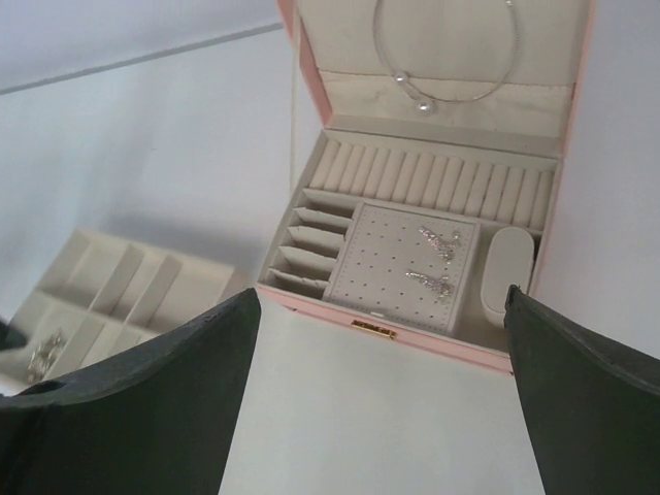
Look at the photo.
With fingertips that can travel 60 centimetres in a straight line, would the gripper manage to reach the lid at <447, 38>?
Yes
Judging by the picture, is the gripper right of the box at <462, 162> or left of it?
left
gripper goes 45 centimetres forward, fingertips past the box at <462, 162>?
Yes
